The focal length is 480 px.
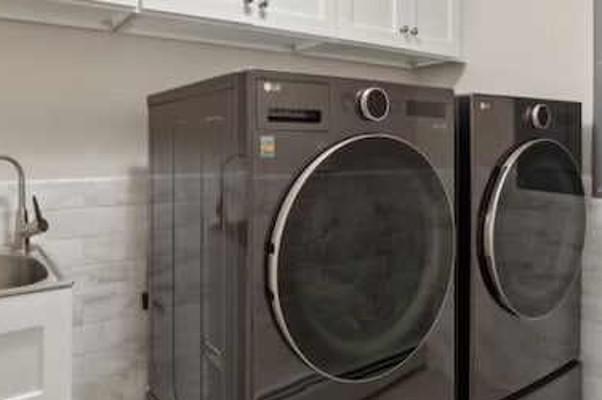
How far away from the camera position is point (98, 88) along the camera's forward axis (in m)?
1.77

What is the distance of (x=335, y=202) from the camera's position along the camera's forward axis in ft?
4.06

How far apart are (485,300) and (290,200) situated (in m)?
0.85

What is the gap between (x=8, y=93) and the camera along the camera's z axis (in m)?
1.60

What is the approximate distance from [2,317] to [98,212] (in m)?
0.64

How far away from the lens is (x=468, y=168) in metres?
1.57

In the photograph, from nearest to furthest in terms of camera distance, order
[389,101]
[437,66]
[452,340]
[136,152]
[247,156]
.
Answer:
[247,156], [389,101], [452,340], [136,152], [437,66]

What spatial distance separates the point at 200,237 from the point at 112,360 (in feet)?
2.69

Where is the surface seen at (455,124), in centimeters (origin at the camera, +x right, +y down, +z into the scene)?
(50, -25, 156)

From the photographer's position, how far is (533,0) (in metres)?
2.17

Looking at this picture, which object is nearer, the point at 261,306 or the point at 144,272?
the point at 261,306

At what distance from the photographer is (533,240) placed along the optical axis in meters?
1.74

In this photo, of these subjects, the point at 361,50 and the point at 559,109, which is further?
the point at 361,50

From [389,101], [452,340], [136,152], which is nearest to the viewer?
[389,101]

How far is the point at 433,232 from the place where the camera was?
4.76ft

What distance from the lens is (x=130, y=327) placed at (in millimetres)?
1886

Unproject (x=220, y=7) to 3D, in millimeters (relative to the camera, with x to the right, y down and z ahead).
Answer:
(-278, -663, 1597)

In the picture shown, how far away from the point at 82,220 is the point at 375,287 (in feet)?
3.59

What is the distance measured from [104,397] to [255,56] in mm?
1507

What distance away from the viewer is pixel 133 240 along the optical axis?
187 cm

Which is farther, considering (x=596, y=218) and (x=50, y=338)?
(x=596, y=218)

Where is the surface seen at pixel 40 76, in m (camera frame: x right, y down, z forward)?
(-0.92, -0.44, 1.65)

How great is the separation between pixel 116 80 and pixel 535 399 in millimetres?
1959
